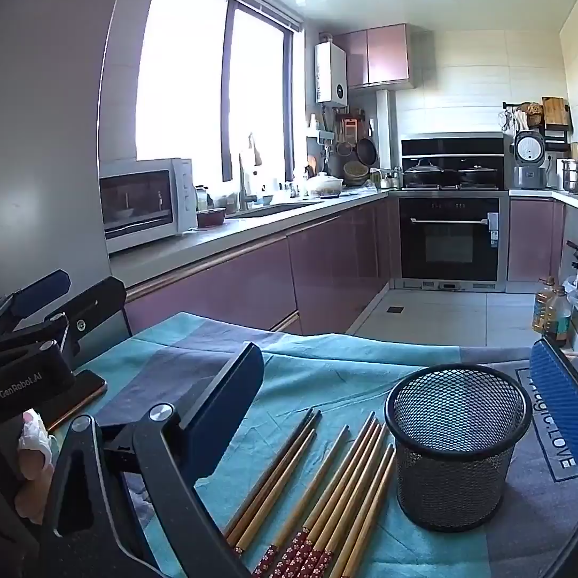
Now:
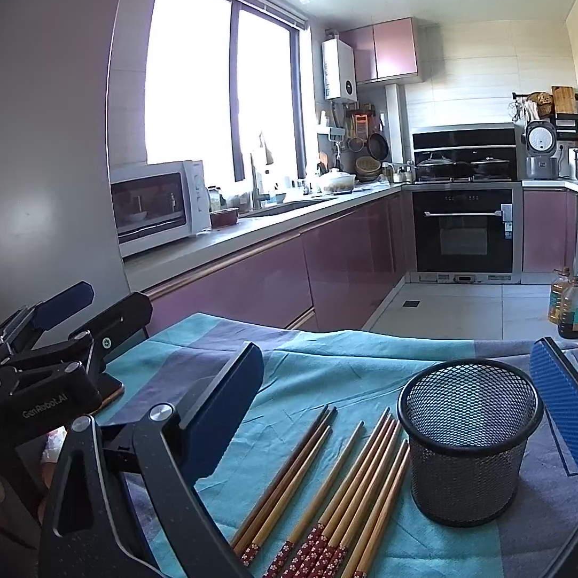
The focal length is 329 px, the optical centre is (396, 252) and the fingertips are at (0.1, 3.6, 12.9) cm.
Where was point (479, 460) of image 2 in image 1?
[466, 465]
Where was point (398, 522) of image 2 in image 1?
[383, 526]
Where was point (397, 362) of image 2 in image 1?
[382, 367]
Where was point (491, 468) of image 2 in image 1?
[478, 473]
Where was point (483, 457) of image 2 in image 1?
[470, 462]
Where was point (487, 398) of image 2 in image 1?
[474, 404]
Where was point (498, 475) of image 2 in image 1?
[485, 480]
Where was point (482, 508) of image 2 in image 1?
[469, 513]
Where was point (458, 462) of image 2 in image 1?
[445, 466]
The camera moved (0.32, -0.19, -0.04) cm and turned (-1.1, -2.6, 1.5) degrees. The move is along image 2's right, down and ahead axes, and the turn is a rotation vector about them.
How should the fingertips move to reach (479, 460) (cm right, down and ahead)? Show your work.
In image 1: (466, 465)
Lens distortion: too large to triangulate
Estimated depth ≈ 14.6 cm
Right of the camera ≈ 4.5 cm
Down from the camera ≈ 11.1 cm
Offset = (right, down, depth) - fingertips = (4.5, 11.1, 14.6) - (0.1, 3.6, 12.9) = (4.4, 7.5, 1.7) cm
Between the fingers? no
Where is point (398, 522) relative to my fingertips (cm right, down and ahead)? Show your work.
In image 1: (383, 526)
Lens distortion: too large to triangulate
Estimated depth ≈ 17.8 cm
Right of the camera ≈ 0.1 cm
Down from the camera ≈ 19.4 cm
Offset = (right, down, depth) - fingertips = (0.1, 19.4, 17.8) - (0.1, 3.6, 12.9) = (0.0, 15.8, 4.9) cm
Between the fingers? no
